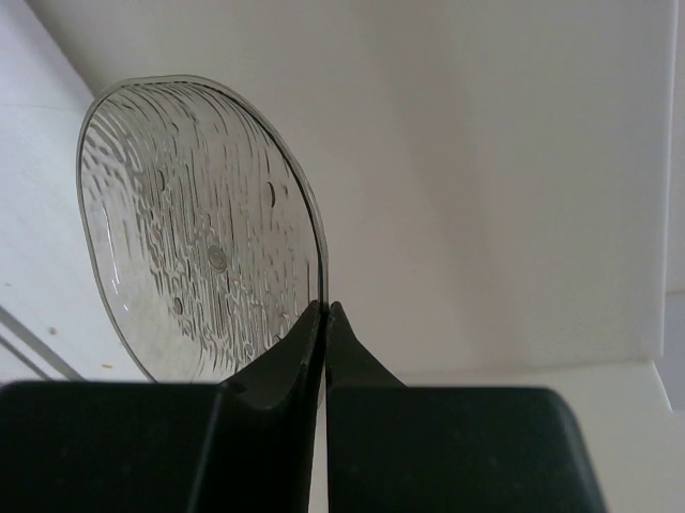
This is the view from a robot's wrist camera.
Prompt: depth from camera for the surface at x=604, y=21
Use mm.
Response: 335 millimetres.

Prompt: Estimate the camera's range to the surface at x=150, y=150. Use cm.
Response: 17.3 centimetres.

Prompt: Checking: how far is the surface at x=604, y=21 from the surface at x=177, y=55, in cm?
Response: 39.2 centimetres.

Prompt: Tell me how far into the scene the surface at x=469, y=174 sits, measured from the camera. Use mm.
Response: 446 millimetres.

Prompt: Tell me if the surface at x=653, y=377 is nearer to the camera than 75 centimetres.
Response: Yes.

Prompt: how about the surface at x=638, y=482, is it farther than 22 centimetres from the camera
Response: Yes.

